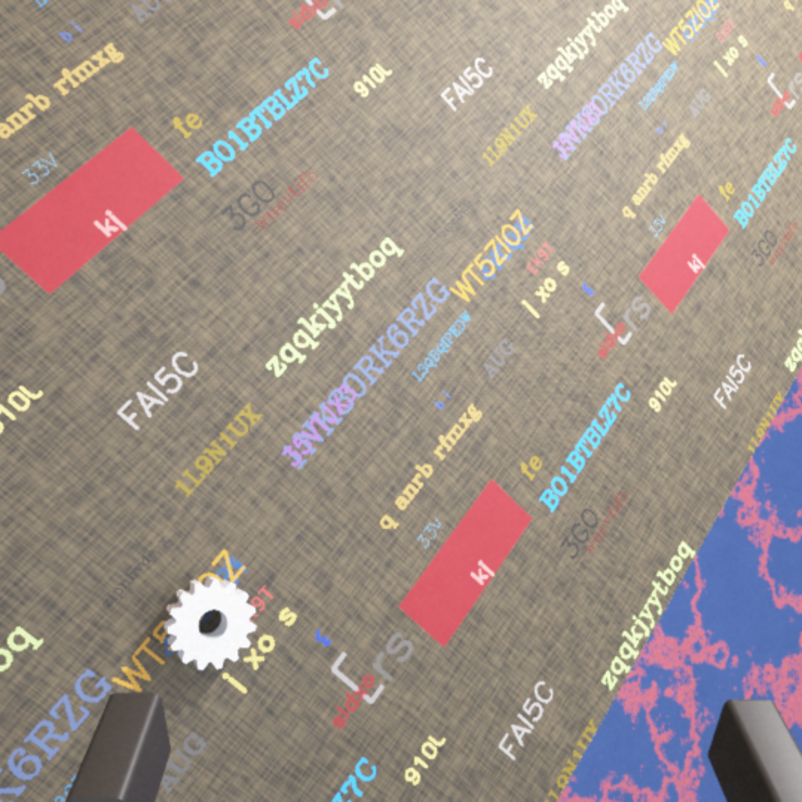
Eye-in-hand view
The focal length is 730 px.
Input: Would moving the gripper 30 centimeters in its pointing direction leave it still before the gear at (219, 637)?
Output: Nope.
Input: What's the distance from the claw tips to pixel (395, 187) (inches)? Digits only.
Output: 12.2
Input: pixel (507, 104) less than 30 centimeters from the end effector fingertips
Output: Nope.
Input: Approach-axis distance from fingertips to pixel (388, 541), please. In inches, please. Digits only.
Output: 7.7
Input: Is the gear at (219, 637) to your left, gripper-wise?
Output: Yep.
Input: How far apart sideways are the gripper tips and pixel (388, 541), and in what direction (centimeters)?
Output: 1.2 left
